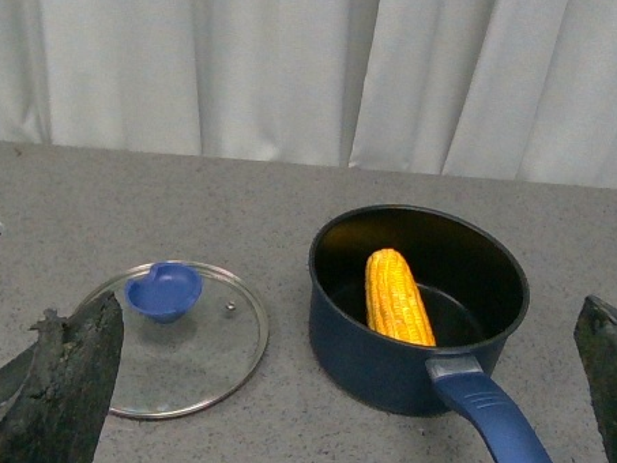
the corn @ (397, 312) left/right of gripper: right
the lid @ (196, 326) left/right of gripper: left
the pot @ (473, 285) left/right of gripper: right
distance from camera to the lid @ (196, 326): 18.6 inches
the pot @ (473, 285) axial distance ahead of gripper: 12.1 inches
